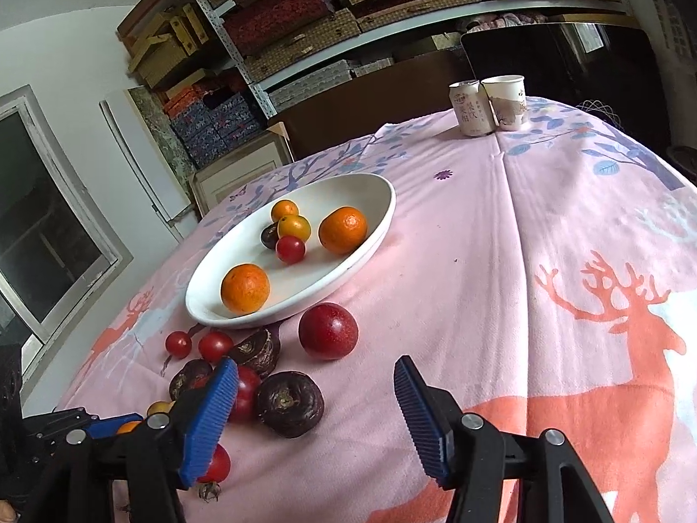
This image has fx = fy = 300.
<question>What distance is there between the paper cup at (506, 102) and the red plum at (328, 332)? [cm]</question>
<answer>43.6 centimetres</answer>
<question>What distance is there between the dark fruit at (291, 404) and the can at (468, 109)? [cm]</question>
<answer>47.5 centimetres</answer>
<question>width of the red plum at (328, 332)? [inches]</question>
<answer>1.6 inches</answer>
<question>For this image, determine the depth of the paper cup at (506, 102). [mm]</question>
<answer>330 millimetres</answer>
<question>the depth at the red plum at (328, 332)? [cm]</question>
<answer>18.8 centimetres</answer>
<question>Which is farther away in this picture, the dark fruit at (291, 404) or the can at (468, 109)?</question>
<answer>the can</answer>
